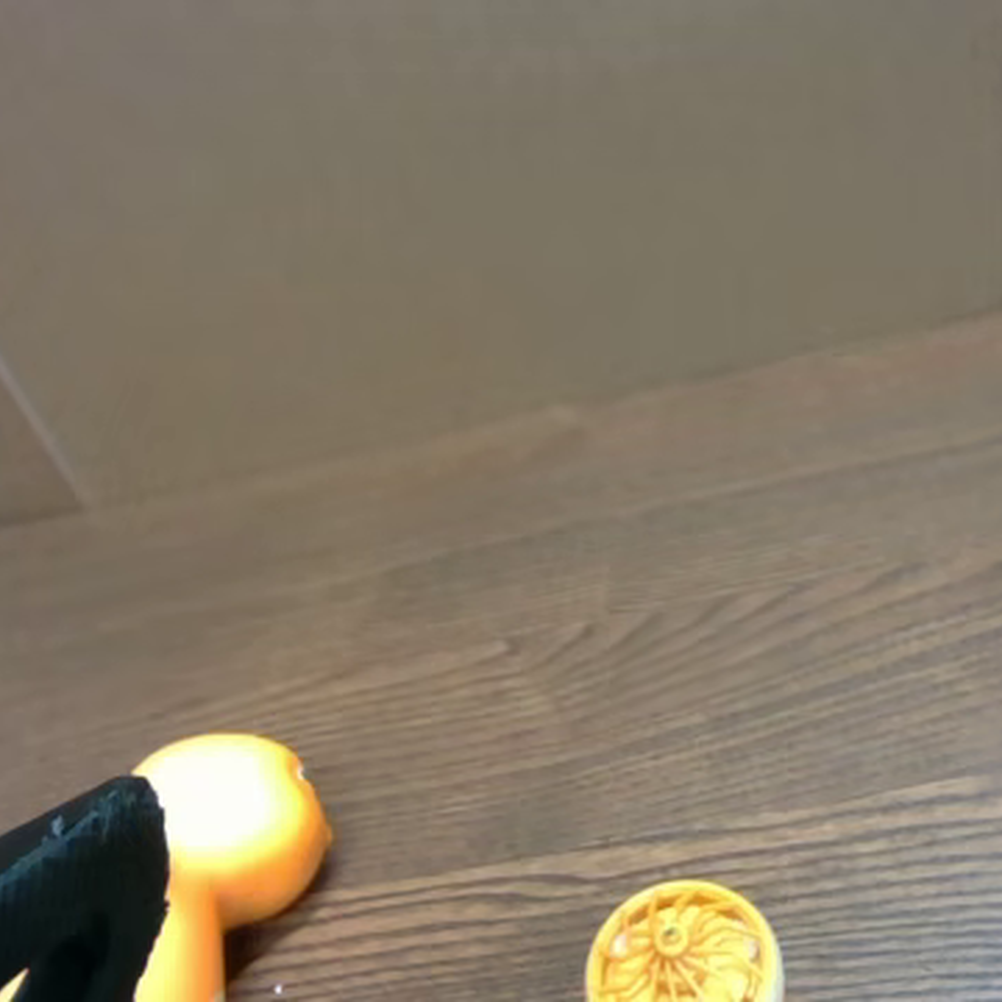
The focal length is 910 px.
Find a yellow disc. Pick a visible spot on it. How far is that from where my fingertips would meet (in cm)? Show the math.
Where the fingertips would meet: pixel (605, 824), depth ≈ 9.5 cm
Yellow disc: pixel (686, 942), depth ≈ 23.7 cm
Forward = object depth - fingertip depth = 23.7 - 9.5 = 14.2 cm
Right of the fingertips ≈ 2.0 cm
Down from the fingertips ≈ 8.1 cm
Distance = √(forward² + right² + down²) = √(14.2² + 2.0² + 8.1²) = 16.5 cm
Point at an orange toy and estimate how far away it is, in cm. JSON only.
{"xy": [249, 833], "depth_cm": 27.9}
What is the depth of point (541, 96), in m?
0.518
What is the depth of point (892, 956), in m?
0.246
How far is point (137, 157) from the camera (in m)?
0.528
